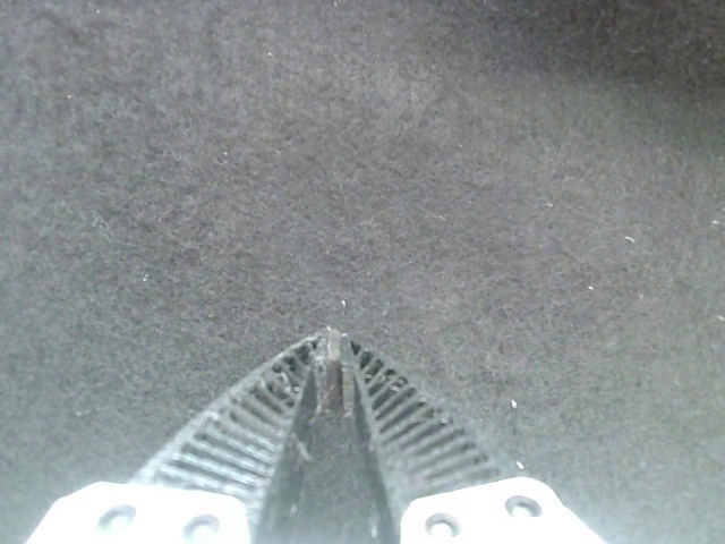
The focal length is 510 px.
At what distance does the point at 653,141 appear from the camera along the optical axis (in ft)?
0.516

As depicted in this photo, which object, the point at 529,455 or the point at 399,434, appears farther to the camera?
the point at 529,455

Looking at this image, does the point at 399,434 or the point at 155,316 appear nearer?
the point at 399,434

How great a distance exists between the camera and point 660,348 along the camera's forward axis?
14.8cm

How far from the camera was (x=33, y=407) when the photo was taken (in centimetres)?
16.2

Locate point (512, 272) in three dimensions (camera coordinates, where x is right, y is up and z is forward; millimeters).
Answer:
(46, -3, 155)

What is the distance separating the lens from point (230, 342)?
16.0cm

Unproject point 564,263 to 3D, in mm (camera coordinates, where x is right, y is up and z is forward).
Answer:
(61, 0, 154)

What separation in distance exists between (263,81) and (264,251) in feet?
0.189

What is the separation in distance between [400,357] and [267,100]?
3.71 inches

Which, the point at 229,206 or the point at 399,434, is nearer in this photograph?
the point at 399,434

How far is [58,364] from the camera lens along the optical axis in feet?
0.539

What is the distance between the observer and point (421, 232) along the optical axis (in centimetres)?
15.9

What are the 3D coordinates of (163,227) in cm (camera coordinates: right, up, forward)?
(-6.3, 1.2, 16.8)

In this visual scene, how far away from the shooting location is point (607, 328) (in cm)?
15.0

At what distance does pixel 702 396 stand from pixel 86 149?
0.205 metres

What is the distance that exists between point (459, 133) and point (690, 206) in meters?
0.072

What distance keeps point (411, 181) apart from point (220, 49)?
80mm

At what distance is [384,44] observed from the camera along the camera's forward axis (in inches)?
6.71

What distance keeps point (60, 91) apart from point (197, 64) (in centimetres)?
4.9

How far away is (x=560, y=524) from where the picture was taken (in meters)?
0.072
